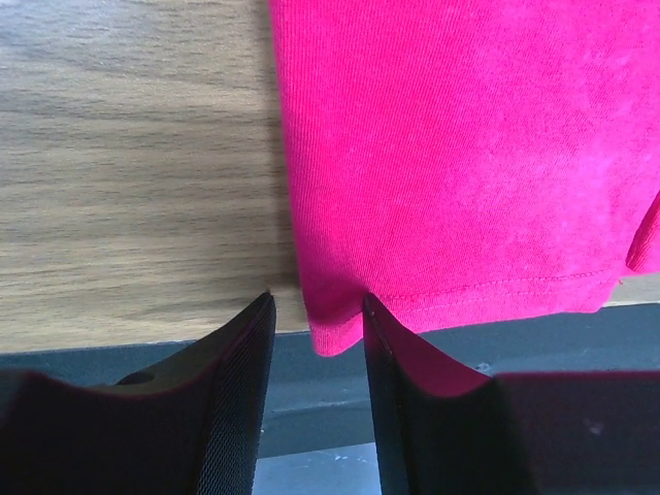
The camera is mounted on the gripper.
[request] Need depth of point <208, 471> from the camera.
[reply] 2.8 in
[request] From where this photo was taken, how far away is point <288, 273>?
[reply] 5.6 in
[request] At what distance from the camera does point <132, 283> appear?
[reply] 5.2 in
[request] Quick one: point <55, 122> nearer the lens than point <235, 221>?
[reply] yes
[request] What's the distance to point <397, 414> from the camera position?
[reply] 2.6 in
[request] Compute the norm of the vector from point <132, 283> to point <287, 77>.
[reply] 3.3 in
